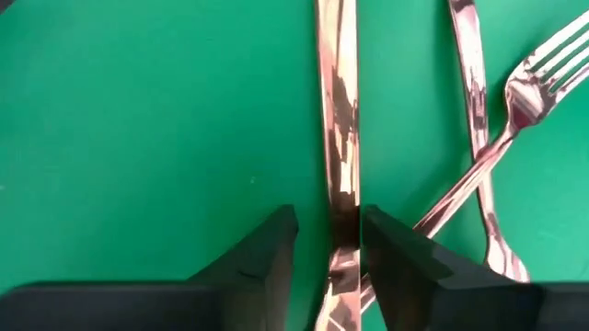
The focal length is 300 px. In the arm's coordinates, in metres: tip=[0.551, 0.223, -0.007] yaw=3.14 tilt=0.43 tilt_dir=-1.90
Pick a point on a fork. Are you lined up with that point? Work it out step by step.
Fork: at (525, 87)
Going straight down, the gripper lands at: (324, 217)
Gap right in the picture ≈ 0.061 m
Gap up in the picture ≈ 0.044 m
Picture right, in the arm's axes = (cos(yaw), sin(yaw)) = (cos(3.14), sin(3.14)) = (-1.000, 0.002)
Picture up, in the arm's axes = (-sin(yaw), cos(yaw)) = (-0.002, -1.000)
Move = gap right × picture right + gap up × picture up = 0.061 × (-1.000, 0.002) + 0.044 × (-0.002, -1.000) = (-0.061, -0.044) m
New position = tip + move = (0.551, 0.223) + (-0.061, -0.044) = (0.490, 0.179) m
Distance to move = √((-0.061)² + (-0.044)²) = 0.075 m
Lined up (within 0.02 m)? 0.075 ≥ 0.02, so no
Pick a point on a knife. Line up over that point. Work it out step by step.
Knife: at (340, 138)
Going straight down, the gripper lands at: (324, 217)
Gap right in the picture ≈ 0.000 m
Gap up in the picture ≈ 0.026 m
Picture right, in the arm's axes = (cos(yaw), sin(yaw)) = (cos(3.14), sin(3.14)) = (-1.000, 0.002)
Picture up, in the arm's axes = (-sin(yaw), cos(yaw)) = (-0.002, -1.000)
Move = gap right × picture right + gap up × picture up = 0.000 × (-1.000, 0.002) + 0.026 × (-0.002, -1.000) = (0.000, -0.026) m
New position = tip + move = (0.551, 0.223) + (0.000, -0.026) = (0.551, 0.197) m
Distance to move = √(0.000² + (-0.026)²) = 0.026 m
Lined up before moving (within 0.02 m)? 0.026 ≥ 0.02, so no
